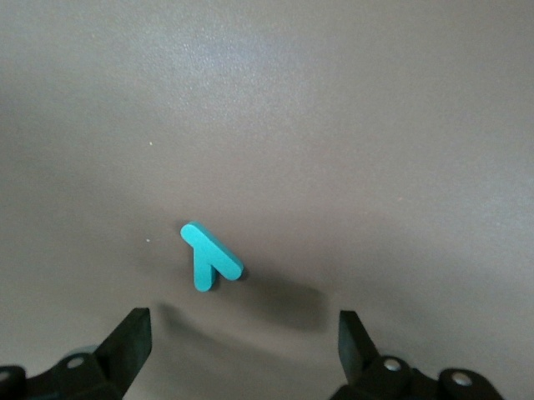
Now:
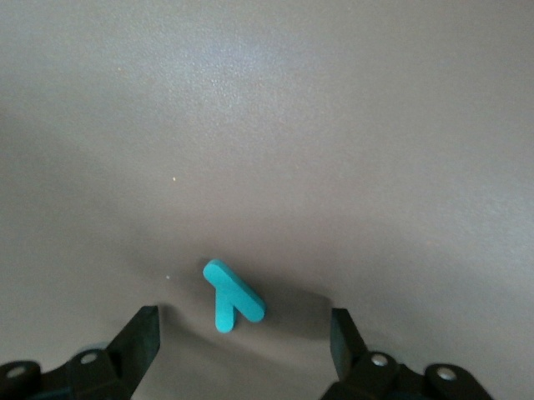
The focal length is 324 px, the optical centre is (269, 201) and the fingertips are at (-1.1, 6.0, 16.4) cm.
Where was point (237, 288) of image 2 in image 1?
[215, 248]
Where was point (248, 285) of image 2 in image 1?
[227, 248]
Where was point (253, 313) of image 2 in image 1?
[230, 272]
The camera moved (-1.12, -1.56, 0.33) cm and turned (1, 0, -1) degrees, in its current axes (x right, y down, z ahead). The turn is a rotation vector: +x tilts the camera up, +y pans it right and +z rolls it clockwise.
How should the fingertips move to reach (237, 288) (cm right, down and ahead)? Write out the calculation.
In image 1: (215, 248)
Lens distortion: small
Without the rotation = (215, 248) rotated by (-1, 0, 1) degrees = (214, 253)
Parallax in y = 253 − 288 = -35 px
Pixels from centre = 253 − 201 = 52 px
Depth = (focal length × move down − pixels from centre × move ahead) / parallax = (324 × (-1.56) − 52 × 0.33) / (-35) = (-505.44 − 17.16) / (-35) = -522.6 / (-35) = 14.9 cm
Right of the camera = (x − centre x) × depth / focal length = (237 − 269) × 14.9 / 324 = -1.5 cm
Down from the camera = (y − centre y) × depth / focal length = (288 − 201) × 14.9 / 324 = 4.0 cm
From the fingertips = (right, down, depth) − fingertips = (-1.5, 4.0, 14.9) − (-1.1, 6.0, 16.4) = (-0.4, -2.0, -1.5) cm
Between the fingers? no
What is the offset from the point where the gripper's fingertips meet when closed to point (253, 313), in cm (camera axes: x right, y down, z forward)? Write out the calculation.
In image 1: (230, 272)
Lens distortion: small
Without the rotation = (230, 272) rotated by (-1, 0, 1) degrees = (229, 277)
Parallax in y = 277 − 313 = -36 px
Pixels from centre = 277 − 201 = 76 px
Depth = (focal length × move down − pixels from centre × move ahead) / parallax = (324 × (-1.56) − 76 × 0.33) / (-36) = (-505.44 − 25.08) / (-36) = -530.52 / (-36) = 14.7 cm
Right of the camera = (x − centre x) × depth / focal length = (253 − 269) × 14.7 / 324 = -0.7 cm
Down from the camera = (y − centre y) × depth / focal length = (313 − 201) × 14.7 / 324 = 5.1 cm
From the fingertips = (right, down, depth) − fingertips = (-0.7, 5.1, 14.7) − (-1.1, 6.0, 16.4) = (0.4, -0.9, -1.7) cm
Between the fingers? maybe
